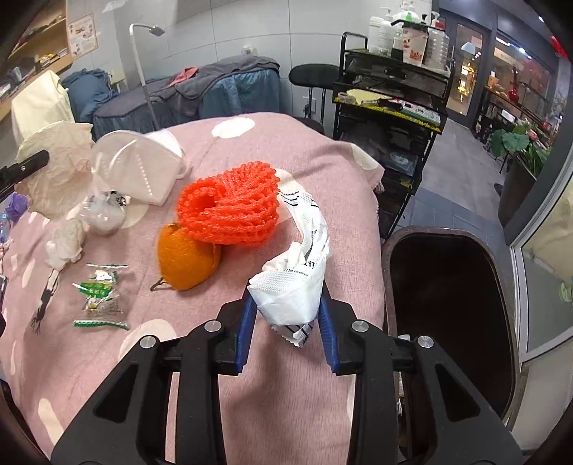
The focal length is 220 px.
Which is the more distant of pixel (226, 210) and pixel (288, 126)?
Comparing how far pixel (226, 210) and pixel (288, 126) are from the camera, the farther is pixel (288, 126).
How far is pixel (446, 302) from where the picture was taken?
Along the camera's viewing axis, pixel (446, 302) is 0.308 m out.
Which is at less depth: pixel (269, 90) or pixel (271, 251)?
In the comparison between pixel (269, 90) and pixel (271, 251), the closer to the camera is pixel (271, 251).
